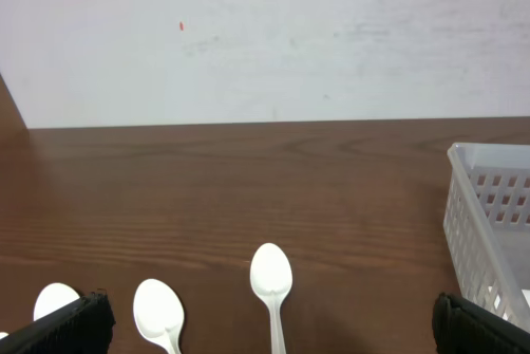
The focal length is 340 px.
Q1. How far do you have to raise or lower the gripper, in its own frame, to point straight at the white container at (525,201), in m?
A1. 0.087 m down

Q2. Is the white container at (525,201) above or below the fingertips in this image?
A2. Above

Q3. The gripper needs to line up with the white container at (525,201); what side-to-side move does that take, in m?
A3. 0.257 m to the right

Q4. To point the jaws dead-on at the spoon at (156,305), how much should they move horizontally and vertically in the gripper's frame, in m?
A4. 0.095 m to the left, then 0.143 m down

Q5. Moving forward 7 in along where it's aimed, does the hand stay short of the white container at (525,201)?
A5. Yes

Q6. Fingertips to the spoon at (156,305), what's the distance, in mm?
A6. 226 mm

